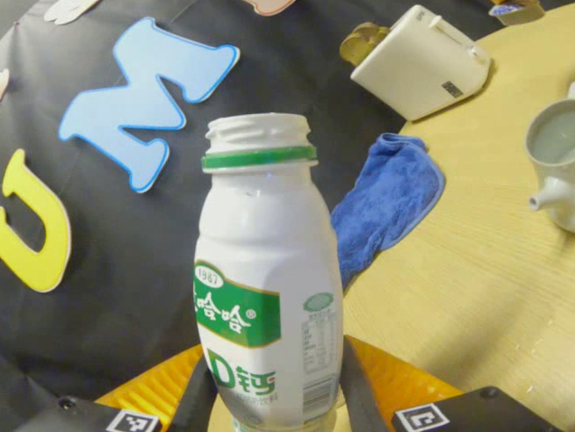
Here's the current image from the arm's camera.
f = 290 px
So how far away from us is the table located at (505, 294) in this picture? 160 mm or so.
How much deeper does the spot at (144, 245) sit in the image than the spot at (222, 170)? Something like 467 mm.
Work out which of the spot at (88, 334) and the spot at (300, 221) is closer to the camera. Pretty sure it's the spot at (300, 221).
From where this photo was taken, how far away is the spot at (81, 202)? 524 mm, roughly.
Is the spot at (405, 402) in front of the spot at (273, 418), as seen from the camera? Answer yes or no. yes
